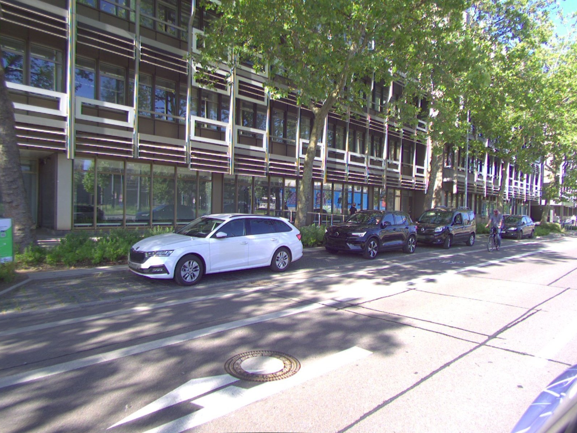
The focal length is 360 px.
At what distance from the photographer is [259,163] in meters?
19.8

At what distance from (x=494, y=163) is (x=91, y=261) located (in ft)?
149

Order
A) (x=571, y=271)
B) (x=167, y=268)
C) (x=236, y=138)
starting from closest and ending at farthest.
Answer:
1. (x=167, y=268)
2. (x=571, y=271)
3. (x=236, y=138)

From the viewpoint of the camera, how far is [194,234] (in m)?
7.92

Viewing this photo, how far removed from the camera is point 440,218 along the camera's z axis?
1895 cm

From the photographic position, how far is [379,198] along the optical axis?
101 feet

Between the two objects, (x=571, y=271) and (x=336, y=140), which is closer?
(x=571, y=271)

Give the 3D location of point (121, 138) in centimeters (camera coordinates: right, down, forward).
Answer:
(-744, -336, 1546)

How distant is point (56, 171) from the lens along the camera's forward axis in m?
13.7

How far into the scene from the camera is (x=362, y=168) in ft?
87.3

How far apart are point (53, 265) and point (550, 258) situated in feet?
50.1

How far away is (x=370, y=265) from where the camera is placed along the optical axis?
35.3ft

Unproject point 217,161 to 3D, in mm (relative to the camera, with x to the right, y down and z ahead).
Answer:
(-3799, -2864, 18996)

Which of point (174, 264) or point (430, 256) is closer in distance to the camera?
point (174, 264)

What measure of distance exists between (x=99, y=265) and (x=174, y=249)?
109 inches

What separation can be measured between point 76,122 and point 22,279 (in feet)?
29.6

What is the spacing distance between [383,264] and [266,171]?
11870 mm

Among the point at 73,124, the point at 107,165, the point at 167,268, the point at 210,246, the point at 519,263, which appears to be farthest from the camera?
the point at 107,165

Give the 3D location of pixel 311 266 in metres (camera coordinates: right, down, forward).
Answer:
(0.64, 1.35, 10.21)

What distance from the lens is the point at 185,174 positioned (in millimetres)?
19900

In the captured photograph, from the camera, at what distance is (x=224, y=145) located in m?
18.9

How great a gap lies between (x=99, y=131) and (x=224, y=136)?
678 centimetres

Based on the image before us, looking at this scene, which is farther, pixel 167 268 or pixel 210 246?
pixel 210 246
